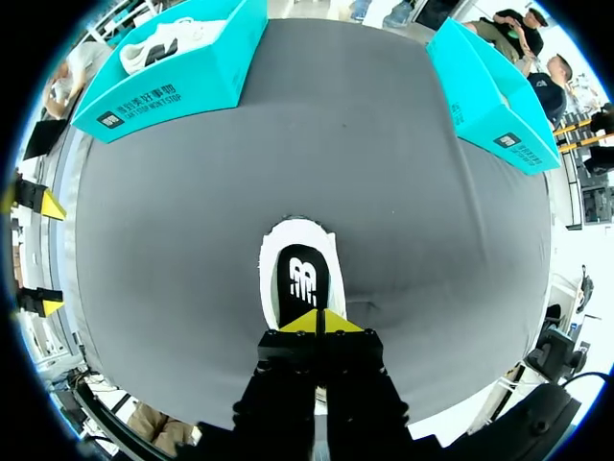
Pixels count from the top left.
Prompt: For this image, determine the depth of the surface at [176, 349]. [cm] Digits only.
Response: 23.9

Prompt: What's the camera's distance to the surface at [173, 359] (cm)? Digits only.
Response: 23.7

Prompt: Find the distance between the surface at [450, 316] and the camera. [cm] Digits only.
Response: 29.4

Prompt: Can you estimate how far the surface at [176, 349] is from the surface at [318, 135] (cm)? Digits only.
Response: 42.3

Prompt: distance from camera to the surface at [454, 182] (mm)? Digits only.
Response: 294

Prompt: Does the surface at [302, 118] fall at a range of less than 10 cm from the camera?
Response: nope

